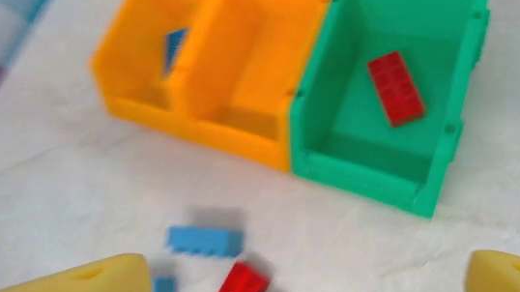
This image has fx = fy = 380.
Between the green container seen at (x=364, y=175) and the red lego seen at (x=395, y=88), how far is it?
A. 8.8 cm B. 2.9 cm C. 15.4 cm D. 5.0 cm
A
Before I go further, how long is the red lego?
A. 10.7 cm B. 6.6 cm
B
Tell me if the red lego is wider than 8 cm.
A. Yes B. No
B
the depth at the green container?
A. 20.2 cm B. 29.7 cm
B
